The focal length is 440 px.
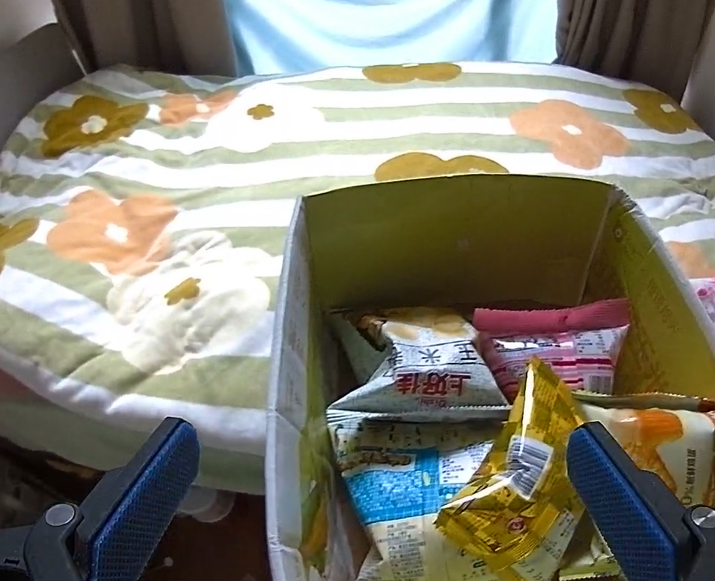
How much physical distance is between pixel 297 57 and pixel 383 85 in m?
0.524

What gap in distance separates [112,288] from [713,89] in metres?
1.698

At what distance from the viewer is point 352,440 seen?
0.271 meters

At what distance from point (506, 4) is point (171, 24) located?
113.4cm

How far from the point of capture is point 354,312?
1.095 feet

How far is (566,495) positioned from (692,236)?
0.669 metres

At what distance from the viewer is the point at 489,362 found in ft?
0.934

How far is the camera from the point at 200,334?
60.0 centimetres

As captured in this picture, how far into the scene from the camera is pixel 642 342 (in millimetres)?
273

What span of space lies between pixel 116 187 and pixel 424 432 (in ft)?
2.737

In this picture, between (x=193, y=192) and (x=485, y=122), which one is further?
(x=485, y=122)

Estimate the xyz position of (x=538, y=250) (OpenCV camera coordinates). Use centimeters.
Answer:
(15.2, -3.4, 34.7)

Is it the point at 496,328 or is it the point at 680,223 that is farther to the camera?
the point at 680,223

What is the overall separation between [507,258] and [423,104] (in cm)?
75.6

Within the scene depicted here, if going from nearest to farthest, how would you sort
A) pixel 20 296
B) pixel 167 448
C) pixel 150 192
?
1. pixel 167 448
2. pixel 20 296
3. pixel 150 192

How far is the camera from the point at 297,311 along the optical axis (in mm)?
255

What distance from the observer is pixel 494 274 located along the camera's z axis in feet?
1.189

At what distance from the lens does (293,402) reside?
0.219 m

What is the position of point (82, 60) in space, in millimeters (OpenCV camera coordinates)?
(-946, -778, 1116)

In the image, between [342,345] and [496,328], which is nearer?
[496,328]

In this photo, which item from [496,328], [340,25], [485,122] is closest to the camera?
[496,328]

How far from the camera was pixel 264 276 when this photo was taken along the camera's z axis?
0.661 m

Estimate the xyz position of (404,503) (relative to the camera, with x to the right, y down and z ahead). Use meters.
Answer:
(0.024, 0.115, 0.216)
